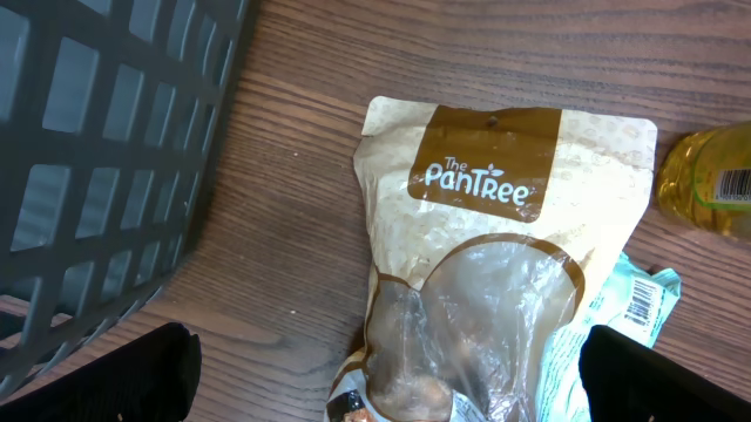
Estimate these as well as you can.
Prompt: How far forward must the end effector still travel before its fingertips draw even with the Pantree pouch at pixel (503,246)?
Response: 3.8 in or so.

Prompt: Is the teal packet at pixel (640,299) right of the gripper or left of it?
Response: I'd say right.

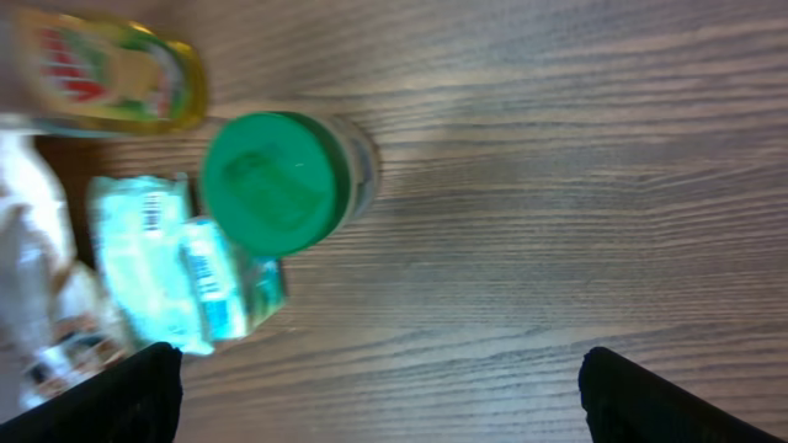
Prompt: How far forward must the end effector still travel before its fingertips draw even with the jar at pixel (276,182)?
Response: 3.8 in or so.

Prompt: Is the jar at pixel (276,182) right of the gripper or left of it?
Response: I'd say left.

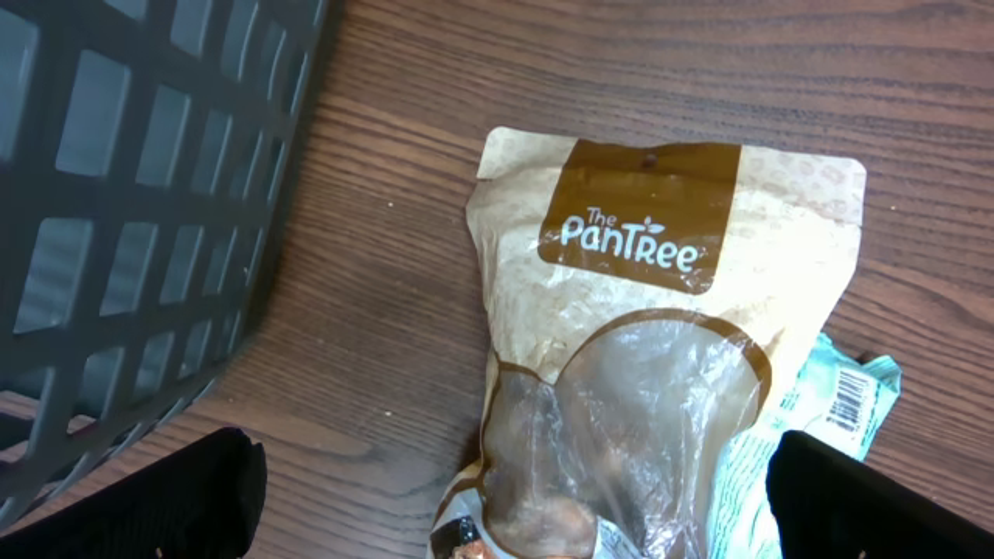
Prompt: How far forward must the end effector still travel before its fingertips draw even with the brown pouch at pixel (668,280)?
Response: 4.1 in or so.

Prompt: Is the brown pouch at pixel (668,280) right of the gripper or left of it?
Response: I'd say right.

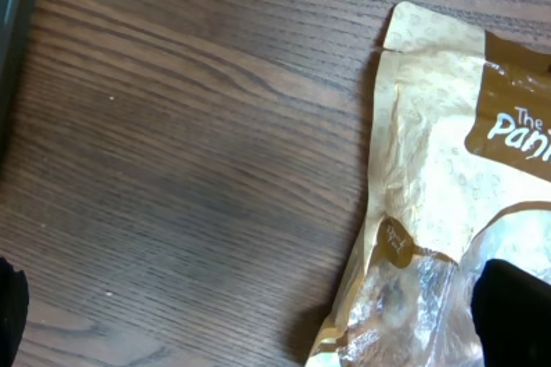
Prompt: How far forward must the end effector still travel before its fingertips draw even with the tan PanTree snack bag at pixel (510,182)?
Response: 3.8 in or so.

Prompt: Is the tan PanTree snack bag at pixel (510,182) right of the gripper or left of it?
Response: I'd say right.

